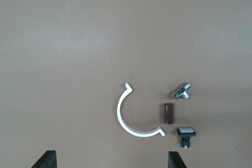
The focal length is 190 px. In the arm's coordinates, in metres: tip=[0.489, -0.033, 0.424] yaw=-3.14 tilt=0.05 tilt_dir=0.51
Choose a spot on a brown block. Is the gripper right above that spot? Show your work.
Brown block: at (169, 112)
Spot straight below the gripper: (127, 95)
Error right in the image ≈ 0.127 m
Error up in the image ≈ -0.053 m
Image right, in the arm's axes = (cos(yaw), sin(yaw)) = (cos(-3.14), sin(-3.14)) = (-1.000, -0.002)
Image up, in the arm's axes = (-sin(yaw), cos(yaw)) = (0.002, -1.000)
Move = error right × image right + error up × image up = 0.127 × (-1.000, -0.002) + (-0.053) × (0.002, -1.000) = (-0.127, 0.053) m
Goal = tip + move = (0.489, -0.033) + (-0.127, 0.053) = (0.362, 0.020) m
Distance to move = √((-0.127)² + 0.053²) = 0.138 m
Lined up (within 0.02 m)? 0.138 ≥ 0.02, so no
